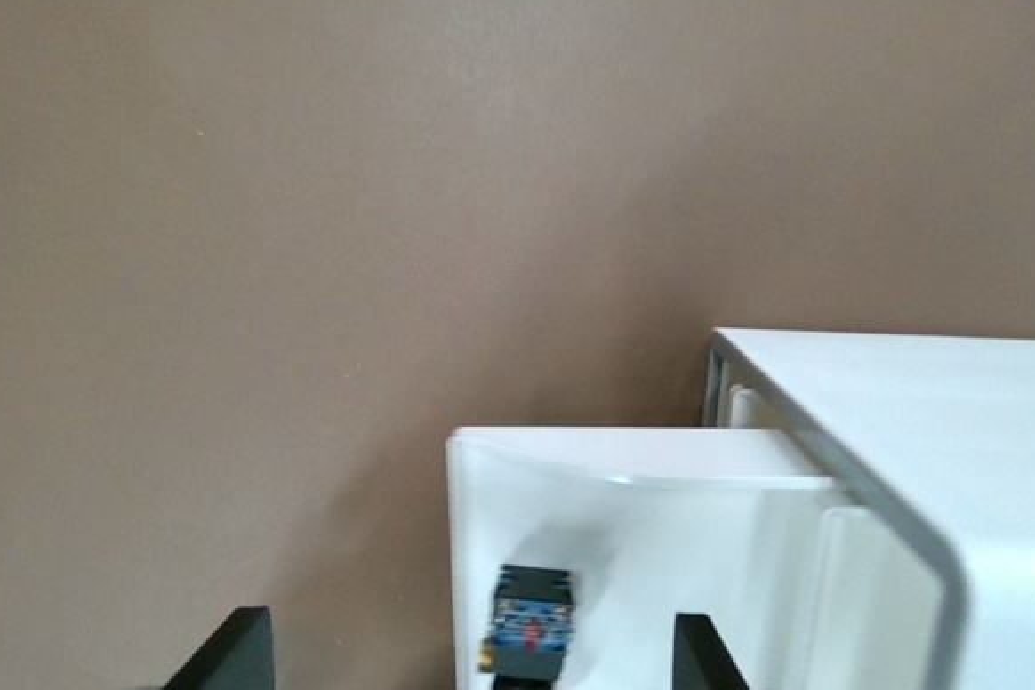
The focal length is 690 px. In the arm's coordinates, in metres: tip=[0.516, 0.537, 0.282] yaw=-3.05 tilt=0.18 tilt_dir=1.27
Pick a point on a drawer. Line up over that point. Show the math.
Drawer: at (662, 546)
Where the gripper would land: (515, 439)
Offset right in the picture ≈ 0.062 m
Offset up in the picture ≈ -0.046 m
Picture right, in the arm's axes = (cos(yaw), sin(yaw)) = (cos(-3.05), sin(-3.05)) = (-0.996, -0.091)
Picture up, in the arm's axes = (-sin(yaw), cos(yaw)) = (0.091, -0.996)
Move = offset right × picture right + offset up × picture up = 0.062 × (-0.996, -0.091) + (-0.046) × (0.091, -0.996) = (-0.066, 0.040) m
Goal = tip + move = (0.516, 0.537) + (-0.066, 0.040) = (0.450, 0.577) m
Length of the move = √((-0.066)² + 0.040²) = 0.077 m
Lined up already (within 0.02 m)? 0.077 ≥ 0.02, so no
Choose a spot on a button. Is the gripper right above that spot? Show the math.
Button: at (523, 657)
Where the gripper would land: (515, 439)
Offset right in the picture ≈ 0.004 m
Offset up in the picture ≈ -0.089 m
Picture right, in the arm's axes = (cos(yaw), sin(yaw)) = (cos(-3.05), sin(-3.05)) = (-0.996, -0.091)
Picture up, in the arm's axes = (-sin(yaw), cos(yaw)) = (0.091, -0.996)
Move = offset right × picture right + offset up × picture up = 0.004 × (-0.996, -0.091) + (-0.089) × (0.091, -0.996) = (-0.012, 0.088) m
Goal = tip + move = (0.516, 0.537) + (-0.012, 0.088) = (0.504, 0.625) m
Length of the move = √((-0.012)² + 0.088²) = 0.089 m
Lined up (within 0.02 m)? 0.089 ≥ 0.02, so no
